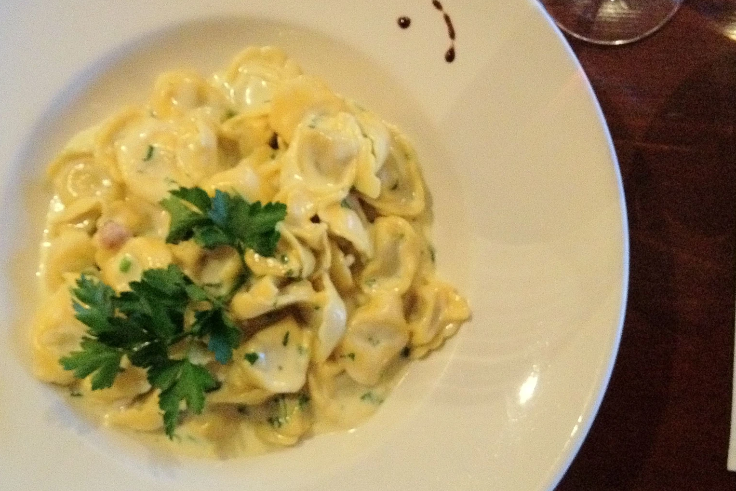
Query: Along the viewing direction, how far away is the pasta dish at x=239, y=262?
A. 44.0cm
B. 92.6cm
C. 20.9cm
Result: A
Query: How far off is the parsley sprig at x=169, y=305 from whoever took this picture?
A. 61.2cm
B. 90.6cm
C. 41.3cm
D. 27.9cm
Result: C
Query: How long would a straight line from the parsley sprig at x=169, y=305 to the pasta dish at x=239, y=262 be?
A. 3.9cm
B. 6.5cm
C. 10.8cm
D. 17.9cm
Result: A
Query: How far does the spot at x=367, y=151 lie from the point of view of this shot?
A. 44.5cm
B. 74.3cm
Result: A
Query: Tell me the distance from the viewpoint to the spot at x=537, y=271.
A. 42.0cm
B. 9.3cm
C. 25.5cm
D. 15.4cm
Result: A
Query: Work out how far the spot at x=703, y=31 is from the camera's viewpoint.
A. 12.0cm
B. 18.8cm
C. 46.0cm
D. 29.4cm
Result: C
Query: is the camera less than 20cm away from the spot at x=460, y=83
A. Yes
B. No
Result: B
Query: The spot at x=367, y=151 is how far from the spot at x=460, y=83?
A. 3.2cm
B. 4.6cm
C. 2.2cm
D. 6.7cm
Result: B
